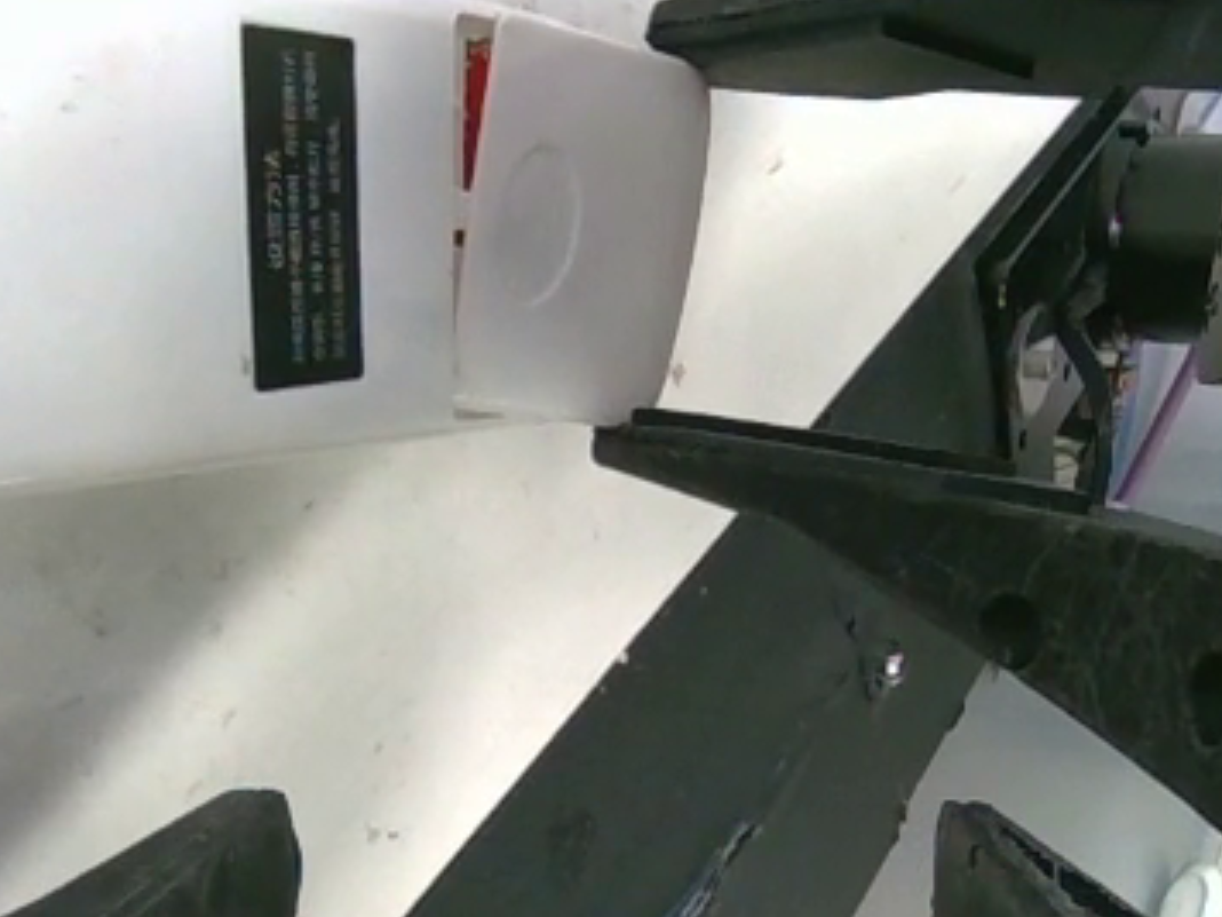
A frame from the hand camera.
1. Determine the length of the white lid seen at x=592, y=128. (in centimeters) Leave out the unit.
4.7
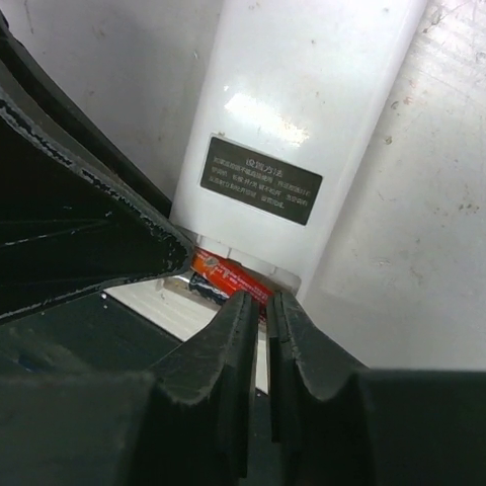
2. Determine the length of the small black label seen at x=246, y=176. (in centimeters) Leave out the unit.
3.7
